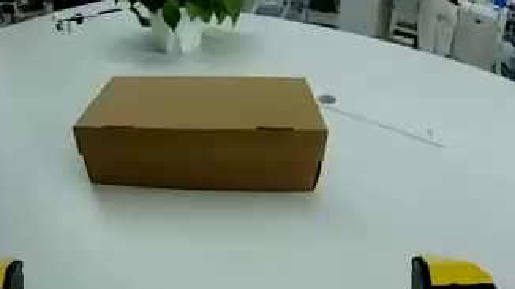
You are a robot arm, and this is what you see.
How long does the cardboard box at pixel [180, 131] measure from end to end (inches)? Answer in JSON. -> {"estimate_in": 11.4}
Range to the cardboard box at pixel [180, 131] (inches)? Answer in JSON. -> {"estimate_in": 14.3}
